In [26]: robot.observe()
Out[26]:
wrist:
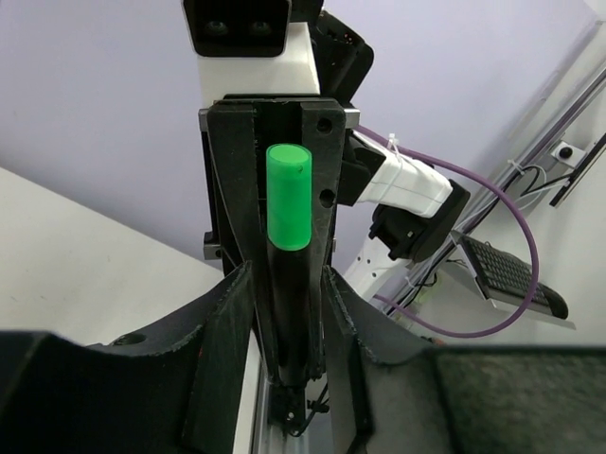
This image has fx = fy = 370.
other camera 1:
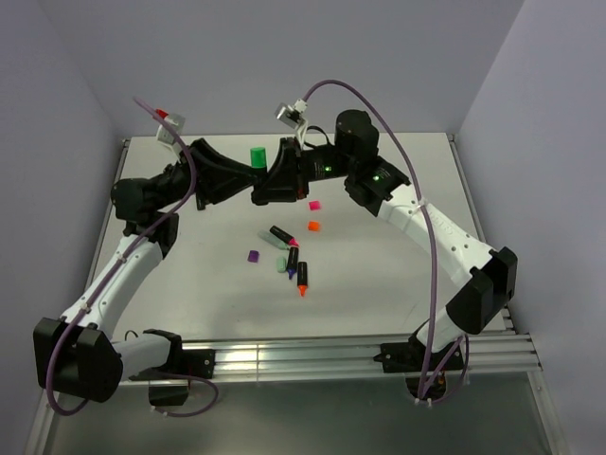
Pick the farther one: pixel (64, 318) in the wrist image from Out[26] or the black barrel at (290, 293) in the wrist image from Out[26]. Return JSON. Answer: {"value": "pixel (64, 318) in the wrist image from Out[26]"}
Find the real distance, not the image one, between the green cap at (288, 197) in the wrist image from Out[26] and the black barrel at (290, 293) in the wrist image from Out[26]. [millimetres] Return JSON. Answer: {"value_mm": 42}
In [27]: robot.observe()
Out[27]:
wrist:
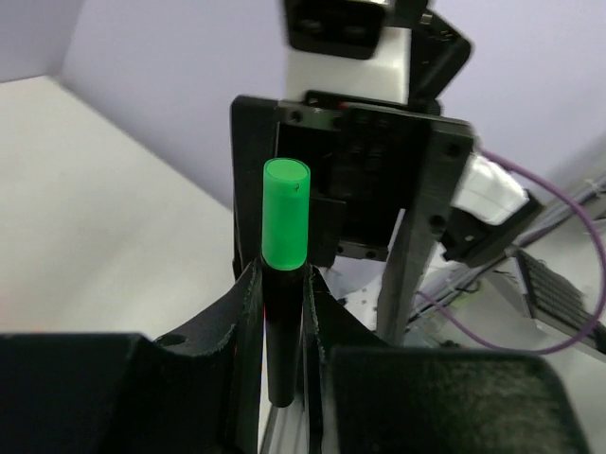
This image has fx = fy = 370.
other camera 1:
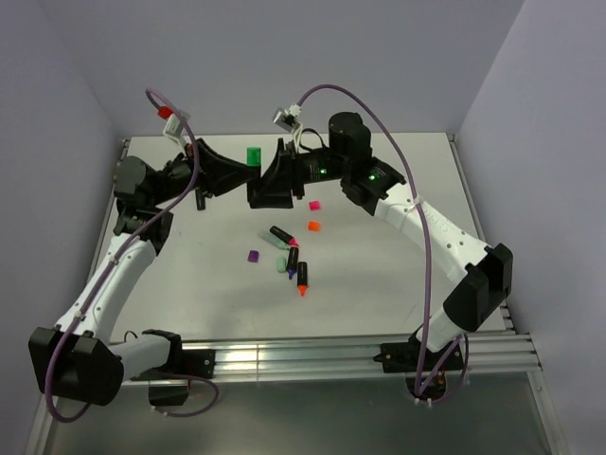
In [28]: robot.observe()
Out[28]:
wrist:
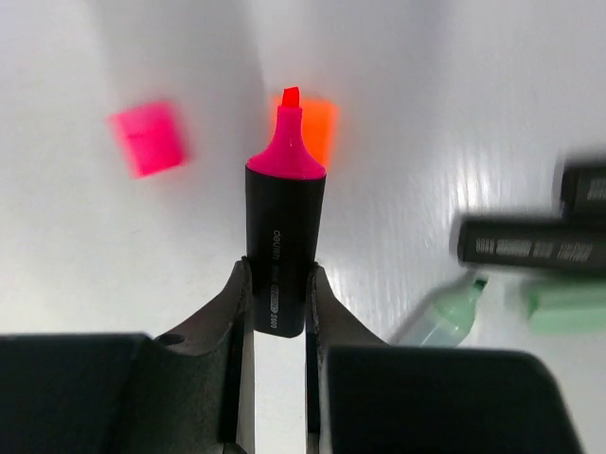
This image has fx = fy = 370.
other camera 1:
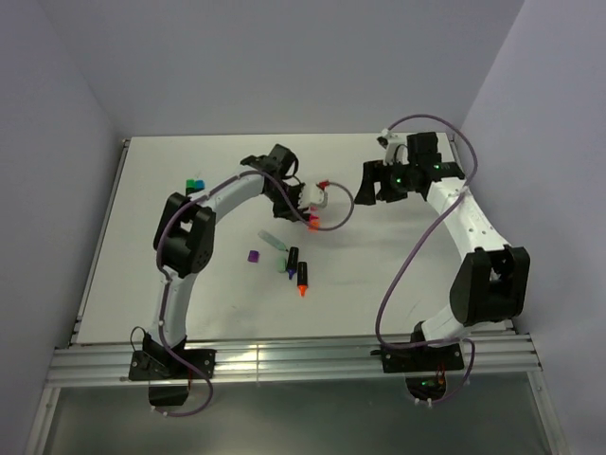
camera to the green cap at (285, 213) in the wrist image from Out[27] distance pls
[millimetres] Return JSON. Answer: {"value_mm": 120}
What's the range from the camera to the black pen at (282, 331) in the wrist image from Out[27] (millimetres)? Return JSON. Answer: {"value_mm": 142}
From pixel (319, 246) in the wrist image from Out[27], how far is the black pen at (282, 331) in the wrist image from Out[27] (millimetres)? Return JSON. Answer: {"value_mm": 80}
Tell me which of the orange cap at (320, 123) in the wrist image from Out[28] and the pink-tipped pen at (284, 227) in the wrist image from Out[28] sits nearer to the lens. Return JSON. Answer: {"value": "pink-tipped pen"}
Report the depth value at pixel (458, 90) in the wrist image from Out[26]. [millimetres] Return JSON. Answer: {"value_mm": 763}
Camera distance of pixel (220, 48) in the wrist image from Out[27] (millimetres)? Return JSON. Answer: {"value_mm": 752}
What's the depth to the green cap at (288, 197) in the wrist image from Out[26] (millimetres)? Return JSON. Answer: {"value_mm": 128}
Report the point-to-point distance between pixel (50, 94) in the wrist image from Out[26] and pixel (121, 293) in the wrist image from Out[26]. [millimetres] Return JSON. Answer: {"value_mm": 444}
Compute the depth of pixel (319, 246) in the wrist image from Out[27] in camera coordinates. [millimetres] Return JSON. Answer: {"value_mm": 214}
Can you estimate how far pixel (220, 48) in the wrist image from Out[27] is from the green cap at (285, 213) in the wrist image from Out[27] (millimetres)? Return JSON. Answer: {"value_mm": 747}
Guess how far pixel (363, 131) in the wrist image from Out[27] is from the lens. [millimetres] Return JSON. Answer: {"value_mm": 172}
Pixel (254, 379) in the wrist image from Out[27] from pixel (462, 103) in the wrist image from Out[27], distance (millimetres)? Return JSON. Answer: {"value_mm": 780}
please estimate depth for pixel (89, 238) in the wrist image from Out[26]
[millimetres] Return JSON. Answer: {"value_mm": 721}
